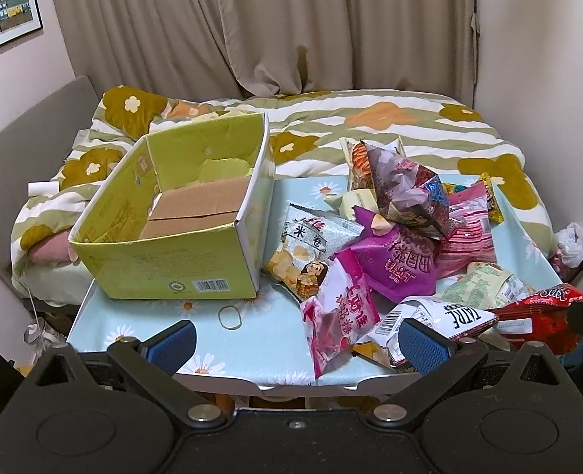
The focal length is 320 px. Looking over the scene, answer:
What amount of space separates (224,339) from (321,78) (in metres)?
1.415

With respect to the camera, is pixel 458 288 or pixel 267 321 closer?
pixel 458 288

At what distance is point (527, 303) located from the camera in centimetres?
22.4

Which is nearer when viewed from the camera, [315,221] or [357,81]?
[315,221]

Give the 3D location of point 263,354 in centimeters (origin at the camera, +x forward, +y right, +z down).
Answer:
(33.7, -3.2, 13.2)

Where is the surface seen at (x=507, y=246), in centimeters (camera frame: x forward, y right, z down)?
(39.6, 32.7, 1.2)

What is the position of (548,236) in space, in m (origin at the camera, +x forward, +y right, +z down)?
(0.638, 0.689, -0.010)

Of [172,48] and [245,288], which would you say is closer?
[245,288]

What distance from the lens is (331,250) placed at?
1.140 feet

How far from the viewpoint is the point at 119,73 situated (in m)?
1.390

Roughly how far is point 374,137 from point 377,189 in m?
0.741

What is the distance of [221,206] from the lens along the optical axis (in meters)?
0.528

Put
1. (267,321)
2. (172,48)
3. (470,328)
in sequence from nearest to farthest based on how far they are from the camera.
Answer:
(470,328)
(267,321)
(172,48)

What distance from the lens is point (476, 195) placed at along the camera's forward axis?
38.2cm

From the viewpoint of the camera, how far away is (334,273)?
1.072 feet

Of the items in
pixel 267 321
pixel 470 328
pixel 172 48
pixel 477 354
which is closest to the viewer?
pixel 477 354

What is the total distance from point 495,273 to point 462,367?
290 mm

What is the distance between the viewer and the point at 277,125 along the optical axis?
1.201 m

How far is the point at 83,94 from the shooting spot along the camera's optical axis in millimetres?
1317

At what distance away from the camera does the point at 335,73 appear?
1.405 metres

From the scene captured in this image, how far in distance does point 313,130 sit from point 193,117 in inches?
21.87

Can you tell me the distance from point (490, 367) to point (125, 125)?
1.453 meters

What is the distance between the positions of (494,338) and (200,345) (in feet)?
1.079
